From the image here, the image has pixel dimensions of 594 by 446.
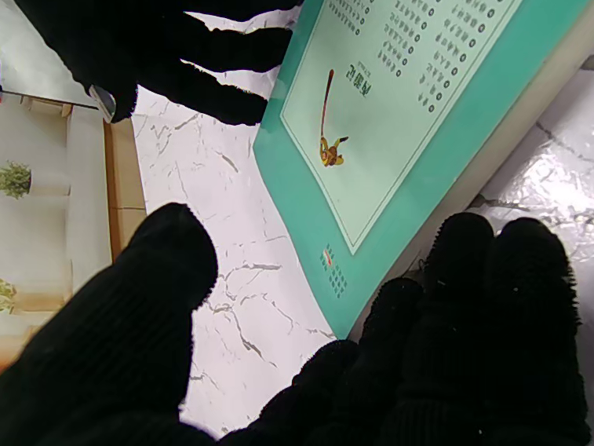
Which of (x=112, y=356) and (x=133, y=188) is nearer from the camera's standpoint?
(x=112, y=356)

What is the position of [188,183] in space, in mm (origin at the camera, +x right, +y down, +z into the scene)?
(-98, -36, 404)

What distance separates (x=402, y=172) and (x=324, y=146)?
0.171 feet

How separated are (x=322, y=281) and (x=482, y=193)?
0.252 ft

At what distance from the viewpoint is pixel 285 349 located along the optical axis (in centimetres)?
22.1

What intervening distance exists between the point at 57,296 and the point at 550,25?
73.5cm

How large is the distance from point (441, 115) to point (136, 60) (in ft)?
0.54

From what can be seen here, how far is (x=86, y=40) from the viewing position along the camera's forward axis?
0.632ft

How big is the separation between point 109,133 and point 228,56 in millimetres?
907

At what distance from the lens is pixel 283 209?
21.2cm

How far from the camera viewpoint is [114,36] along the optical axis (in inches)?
8.30

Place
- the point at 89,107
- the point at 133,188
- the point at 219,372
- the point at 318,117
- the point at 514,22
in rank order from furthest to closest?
the point at 89,107 → the point at 133,188 → the point at 219,372 → the point at 318,117 → the point at 514,22

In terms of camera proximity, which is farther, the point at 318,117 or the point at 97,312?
the point at 318,117

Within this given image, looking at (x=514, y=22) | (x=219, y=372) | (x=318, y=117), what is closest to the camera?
(x=514, y=22)

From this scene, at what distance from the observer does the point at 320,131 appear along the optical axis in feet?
0.61

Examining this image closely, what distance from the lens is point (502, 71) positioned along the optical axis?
0.11 m

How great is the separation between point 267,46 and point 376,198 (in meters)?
0.12

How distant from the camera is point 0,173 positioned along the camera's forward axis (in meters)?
0.83

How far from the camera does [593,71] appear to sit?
0.323 feet

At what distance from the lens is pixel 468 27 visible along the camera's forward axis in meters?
0.12

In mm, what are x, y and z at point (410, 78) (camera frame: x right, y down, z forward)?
(37, -46, 138)

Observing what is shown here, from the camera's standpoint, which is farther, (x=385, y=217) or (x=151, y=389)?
(x=385, y=217)

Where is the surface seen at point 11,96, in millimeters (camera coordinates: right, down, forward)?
(-629, -279, 1011)
